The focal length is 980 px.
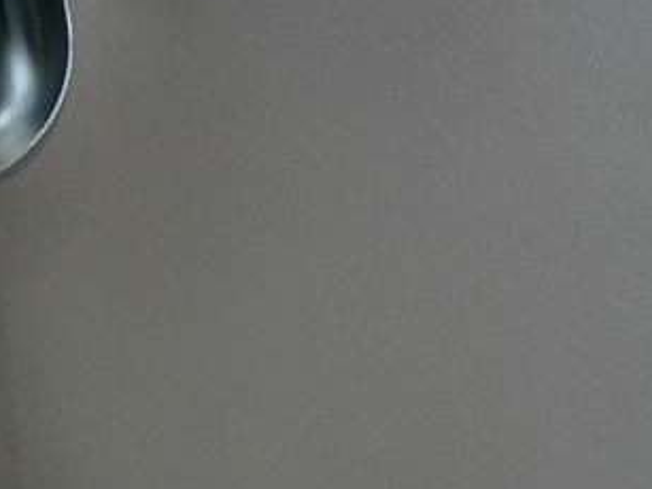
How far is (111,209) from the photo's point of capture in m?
0.369

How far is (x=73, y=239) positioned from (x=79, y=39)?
0.242ft

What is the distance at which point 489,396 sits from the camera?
1.288 feet

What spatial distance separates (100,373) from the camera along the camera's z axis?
373mm

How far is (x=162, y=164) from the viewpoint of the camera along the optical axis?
14.55 inches

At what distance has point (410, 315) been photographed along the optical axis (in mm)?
386

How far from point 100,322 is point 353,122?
0.403 feet

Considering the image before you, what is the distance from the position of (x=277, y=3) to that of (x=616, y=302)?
17.6 centimetres

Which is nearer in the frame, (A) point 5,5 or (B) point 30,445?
(A) point 5,5

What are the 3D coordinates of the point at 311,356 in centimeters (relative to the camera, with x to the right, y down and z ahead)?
(-0.6, 4.4, 38.2)

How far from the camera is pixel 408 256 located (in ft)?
1.259

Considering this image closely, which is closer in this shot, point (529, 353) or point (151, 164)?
point (151, 164)

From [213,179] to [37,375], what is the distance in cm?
10.1

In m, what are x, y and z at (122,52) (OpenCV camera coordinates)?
(-0.076, -0.071, 0.364)

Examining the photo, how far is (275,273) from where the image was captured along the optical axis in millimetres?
378

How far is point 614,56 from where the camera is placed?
0.387m

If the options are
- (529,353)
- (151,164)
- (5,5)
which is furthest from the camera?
(529,353)

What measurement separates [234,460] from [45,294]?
98 mm

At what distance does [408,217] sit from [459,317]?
0.146 feet

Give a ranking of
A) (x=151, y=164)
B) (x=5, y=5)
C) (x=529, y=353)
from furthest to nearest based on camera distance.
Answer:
1. (x=529, y=353)
2. (x=151, y=164)
3. (x=5, y=5)

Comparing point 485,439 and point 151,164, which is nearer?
point 151,164

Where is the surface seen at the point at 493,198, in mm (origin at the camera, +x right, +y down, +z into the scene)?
(65, -17, 386)

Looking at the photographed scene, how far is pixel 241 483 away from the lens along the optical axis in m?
0.383
